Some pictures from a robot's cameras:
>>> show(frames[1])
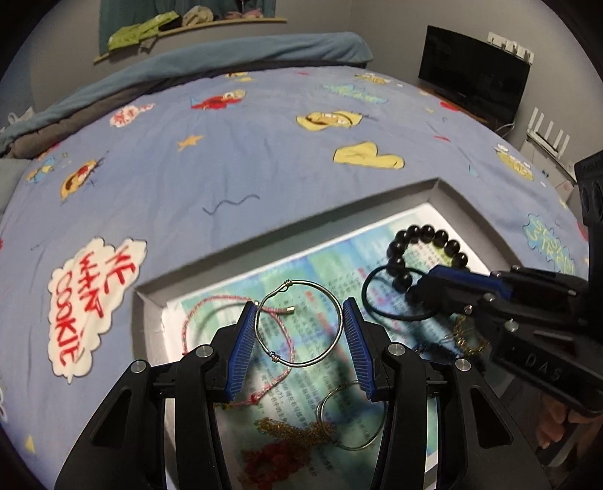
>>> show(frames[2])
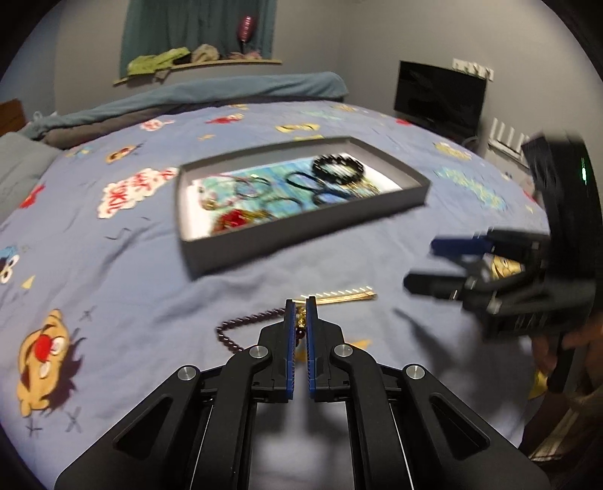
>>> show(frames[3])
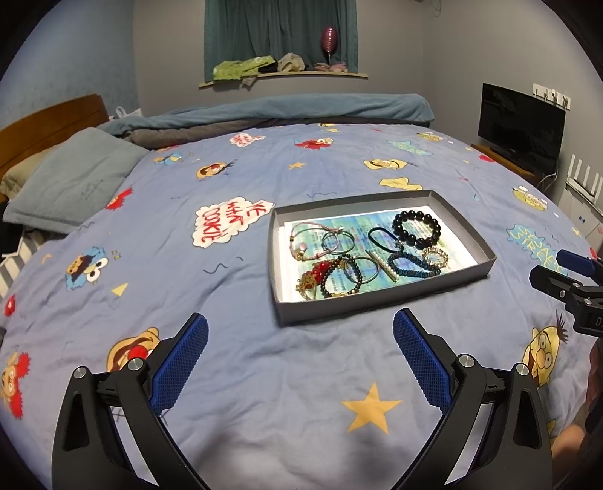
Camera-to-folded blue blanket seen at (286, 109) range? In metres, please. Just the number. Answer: 0.99
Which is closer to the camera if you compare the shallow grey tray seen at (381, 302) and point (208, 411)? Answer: point (208, 411)
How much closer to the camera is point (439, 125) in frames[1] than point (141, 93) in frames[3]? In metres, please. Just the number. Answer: 1.06
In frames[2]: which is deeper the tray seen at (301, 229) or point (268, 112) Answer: point (268, 112)
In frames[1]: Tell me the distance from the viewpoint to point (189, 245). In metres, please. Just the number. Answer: 0.19
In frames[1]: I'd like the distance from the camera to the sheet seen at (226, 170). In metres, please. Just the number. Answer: 0.26
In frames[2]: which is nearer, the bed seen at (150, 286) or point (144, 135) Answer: bed seen at (150, 286)
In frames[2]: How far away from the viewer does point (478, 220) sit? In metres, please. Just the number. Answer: 0.27
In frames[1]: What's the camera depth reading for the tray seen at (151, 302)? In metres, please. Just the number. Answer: 0.14
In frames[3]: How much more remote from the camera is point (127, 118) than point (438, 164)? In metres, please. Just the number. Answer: 0.27
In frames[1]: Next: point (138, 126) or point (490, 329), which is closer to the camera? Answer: point (490, 329)
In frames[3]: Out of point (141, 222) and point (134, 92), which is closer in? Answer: point (141, 222)
